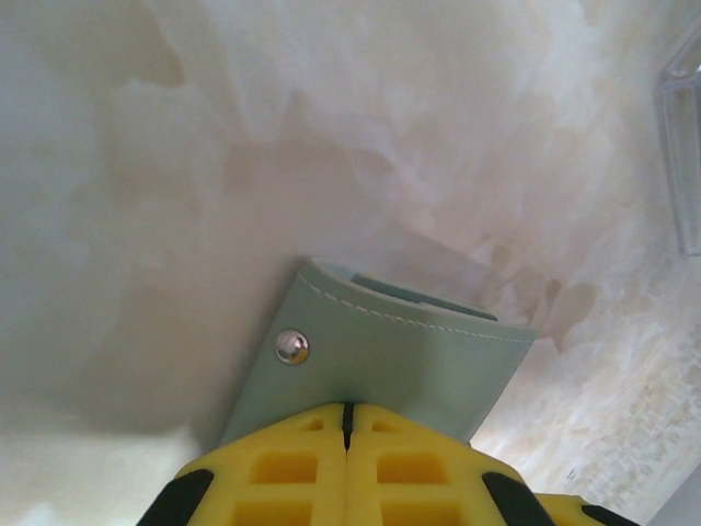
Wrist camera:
The 3D distance between the surface at 383,166 and the surface at 429,278 comes to 3.1 centimetres.
From the viewpoint of this photo, the surface at 383,166 is 7.6 centimetres away.
Looking at the surface at 632,284 and the surface at 468,366, what sits nearer the lens is the surface at 468,366.
